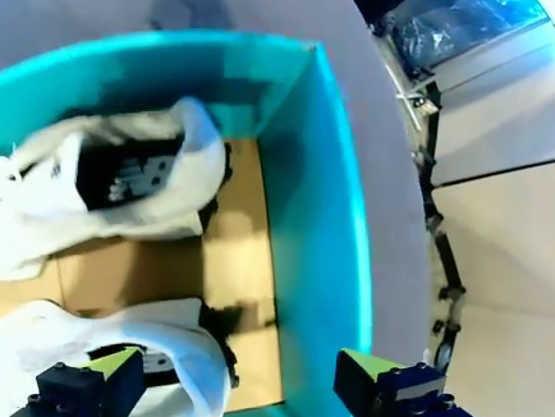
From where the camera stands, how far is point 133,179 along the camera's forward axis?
18.8 cm

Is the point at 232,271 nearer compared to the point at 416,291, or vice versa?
the point at 232,271

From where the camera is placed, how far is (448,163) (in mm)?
1242

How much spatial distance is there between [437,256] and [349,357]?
165.0 centimetres

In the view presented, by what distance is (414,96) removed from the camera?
1527mm

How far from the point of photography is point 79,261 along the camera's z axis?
0.648ft

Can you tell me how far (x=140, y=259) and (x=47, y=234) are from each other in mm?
104

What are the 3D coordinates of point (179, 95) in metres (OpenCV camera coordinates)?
(-0.067, -0.085, 0.176)

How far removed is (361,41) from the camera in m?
0.376

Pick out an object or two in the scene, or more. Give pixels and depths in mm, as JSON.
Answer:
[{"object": "dark insole", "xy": [127, 173], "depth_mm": 188}]

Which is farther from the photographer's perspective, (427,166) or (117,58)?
(427,166)

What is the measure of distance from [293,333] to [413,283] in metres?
0.209

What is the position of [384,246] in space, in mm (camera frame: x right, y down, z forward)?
(134, 43, 318)

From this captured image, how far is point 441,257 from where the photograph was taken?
55.84 inches

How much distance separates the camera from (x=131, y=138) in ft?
0.581

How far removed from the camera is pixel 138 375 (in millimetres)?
82

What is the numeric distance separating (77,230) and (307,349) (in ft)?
0.609
